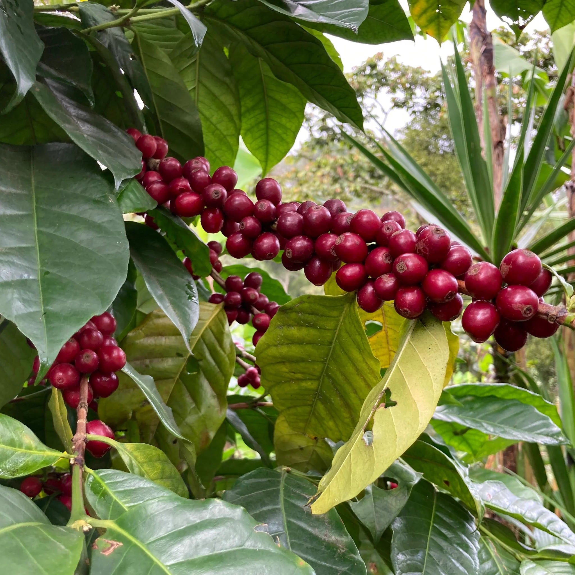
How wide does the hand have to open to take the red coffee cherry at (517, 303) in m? 0.012 m
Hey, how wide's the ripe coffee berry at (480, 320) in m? 0.013 m
